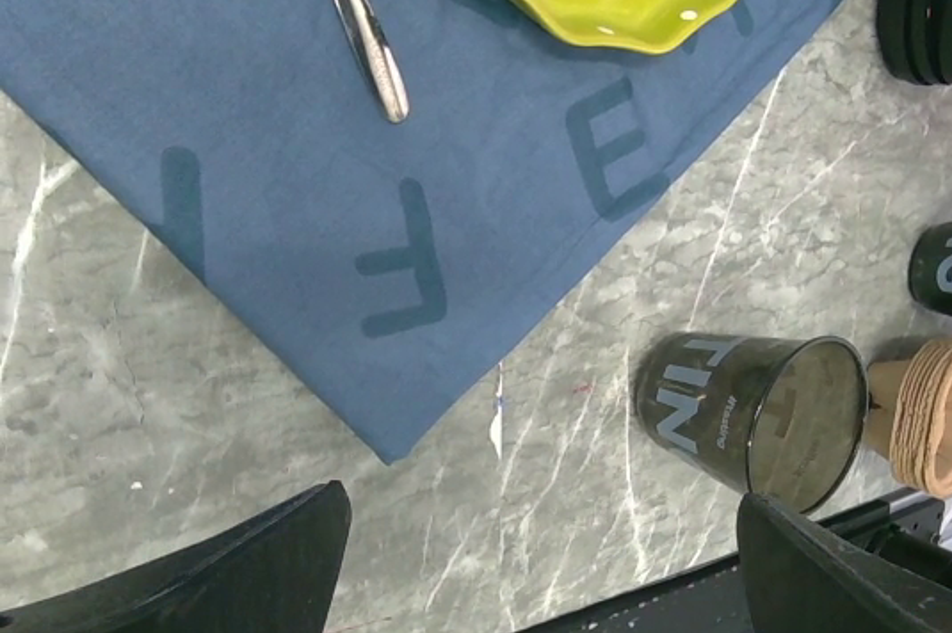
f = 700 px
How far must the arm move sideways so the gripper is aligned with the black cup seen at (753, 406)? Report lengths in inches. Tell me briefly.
3.3 inches right, more or less.
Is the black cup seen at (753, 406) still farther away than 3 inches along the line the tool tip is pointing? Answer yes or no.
Yes
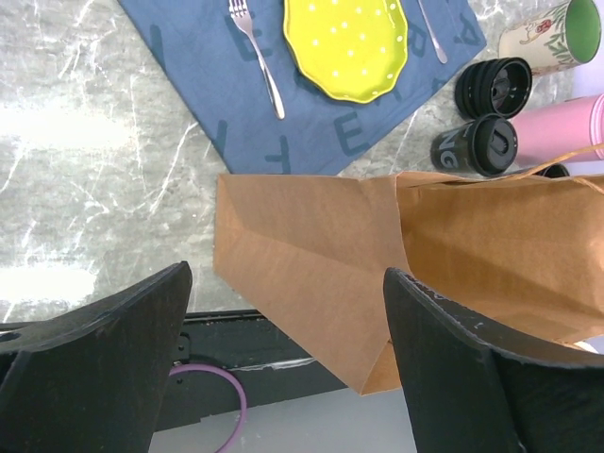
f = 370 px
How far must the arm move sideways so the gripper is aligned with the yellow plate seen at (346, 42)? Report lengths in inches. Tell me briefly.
2.5 inches right, more or less.
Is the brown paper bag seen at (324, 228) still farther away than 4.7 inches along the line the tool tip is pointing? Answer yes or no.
No
